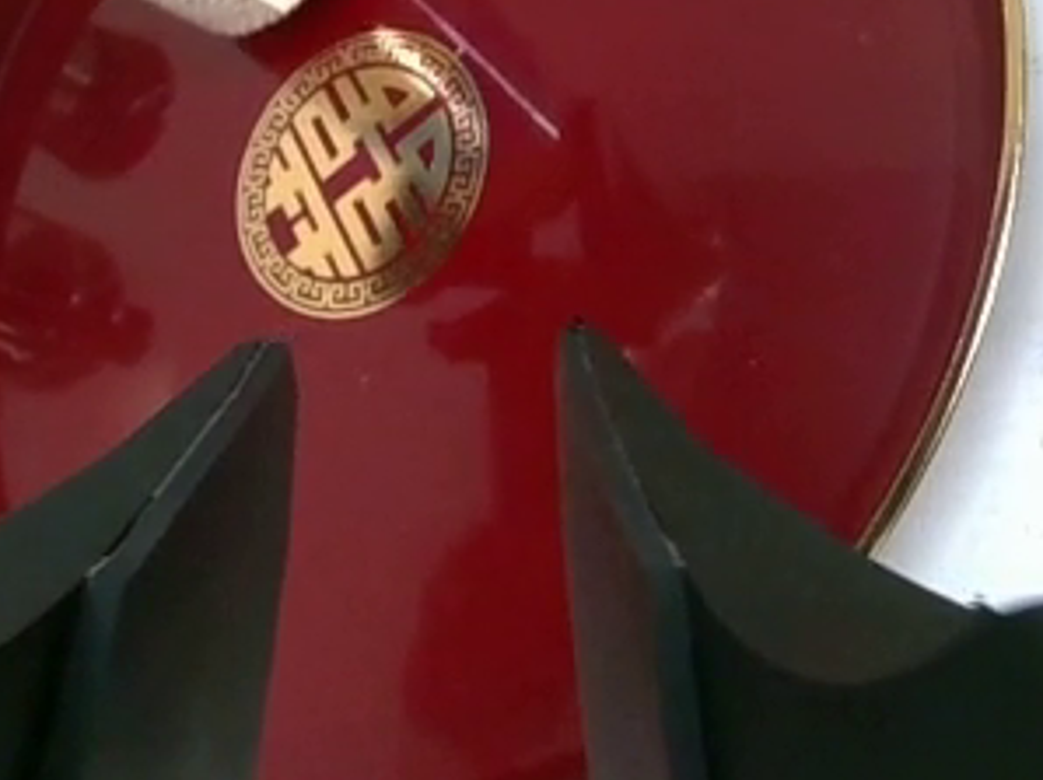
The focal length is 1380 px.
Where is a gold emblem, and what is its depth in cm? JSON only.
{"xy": [365, 159], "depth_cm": 32.1}
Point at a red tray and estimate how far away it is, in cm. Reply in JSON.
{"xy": [652, 61], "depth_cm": 28.9}
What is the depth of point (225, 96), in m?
0.352
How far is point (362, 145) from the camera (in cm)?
32.3
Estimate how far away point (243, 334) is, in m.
0.324
